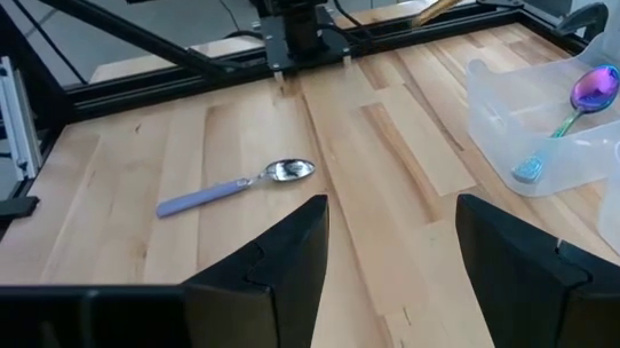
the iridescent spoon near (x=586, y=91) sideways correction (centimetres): right 23.5
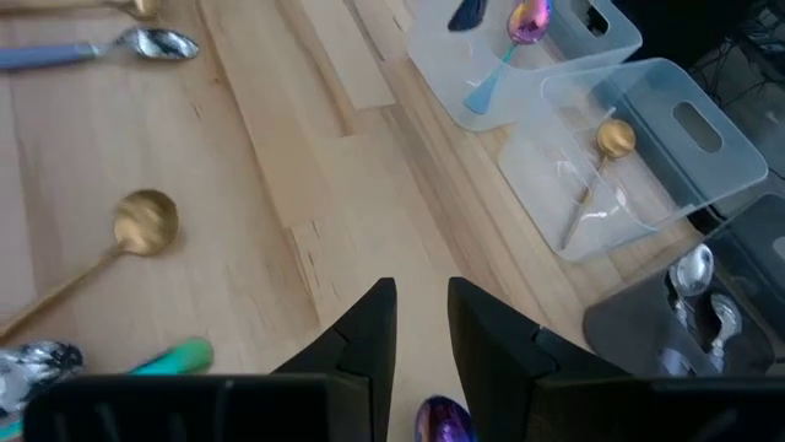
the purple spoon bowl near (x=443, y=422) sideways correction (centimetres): right 1.8
